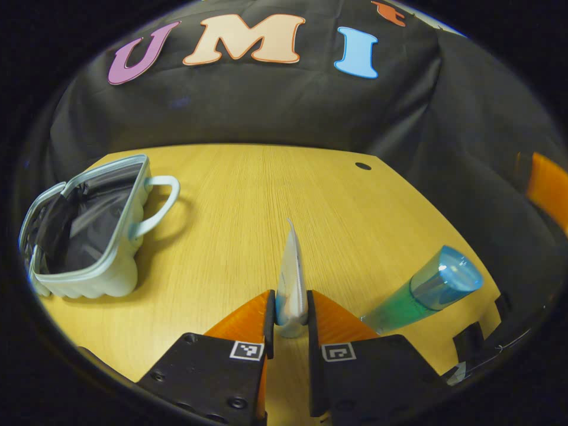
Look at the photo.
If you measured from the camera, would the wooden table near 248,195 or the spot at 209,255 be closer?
The spot at 209,255
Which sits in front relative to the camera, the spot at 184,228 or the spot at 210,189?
The spot at 184,228
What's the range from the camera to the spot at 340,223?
30 cm
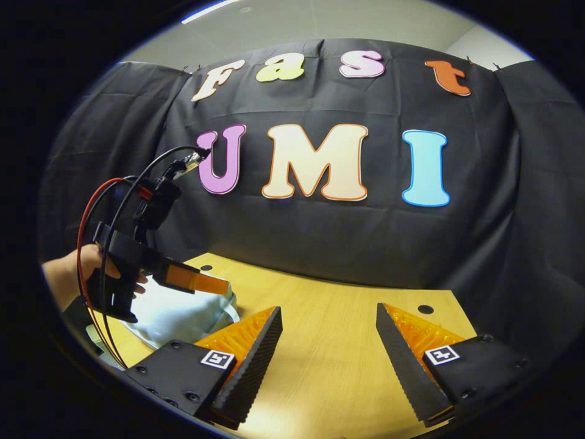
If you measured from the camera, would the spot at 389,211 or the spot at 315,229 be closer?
The spot at 389,211
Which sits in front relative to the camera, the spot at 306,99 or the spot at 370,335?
The spot at 370,335
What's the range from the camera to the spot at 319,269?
71 cm
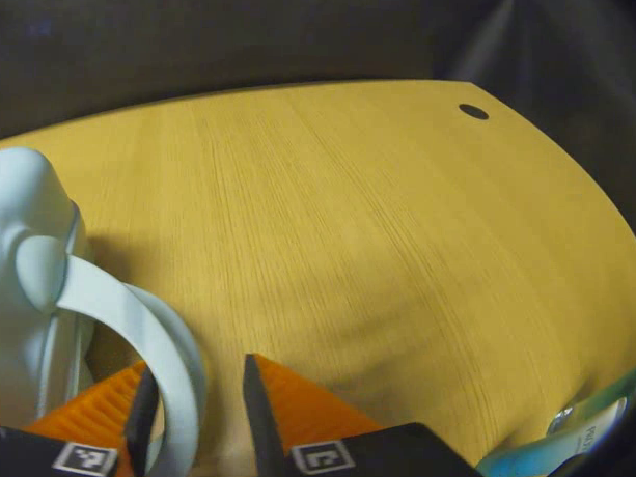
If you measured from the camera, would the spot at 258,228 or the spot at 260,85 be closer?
The spot at 258,228
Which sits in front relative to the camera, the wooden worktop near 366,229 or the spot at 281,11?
The wooden worktop near 366,229
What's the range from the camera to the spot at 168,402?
11 cm
